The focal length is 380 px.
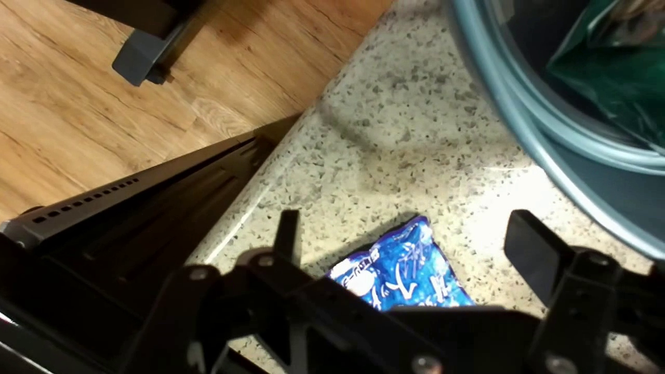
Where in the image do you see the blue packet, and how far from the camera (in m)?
[411, 273], 0.233 m

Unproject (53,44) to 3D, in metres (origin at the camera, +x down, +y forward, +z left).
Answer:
(-0.376, 1.001, 0.737)

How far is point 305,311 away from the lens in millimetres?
89

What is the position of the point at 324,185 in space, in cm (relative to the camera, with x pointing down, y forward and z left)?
(-0.2, 23.4, 0.6)

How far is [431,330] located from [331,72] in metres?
1.003

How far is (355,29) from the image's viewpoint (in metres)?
1.008

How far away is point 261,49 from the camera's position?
1020 mm

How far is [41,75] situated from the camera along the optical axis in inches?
40.05

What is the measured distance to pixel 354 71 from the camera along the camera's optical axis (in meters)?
0.223

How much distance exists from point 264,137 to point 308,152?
85.9 centimetres

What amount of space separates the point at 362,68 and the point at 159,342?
0.182 metres

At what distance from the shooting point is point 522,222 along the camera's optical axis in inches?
5.76

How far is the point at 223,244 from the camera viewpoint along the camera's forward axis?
239 millimetres

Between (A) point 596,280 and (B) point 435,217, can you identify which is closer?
(A) point 596,280

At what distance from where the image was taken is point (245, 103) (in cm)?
104.9

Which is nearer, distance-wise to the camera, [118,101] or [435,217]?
[435,217]

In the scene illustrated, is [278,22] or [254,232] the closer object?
[254,232]

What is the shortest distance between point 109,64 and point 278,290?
1.142m
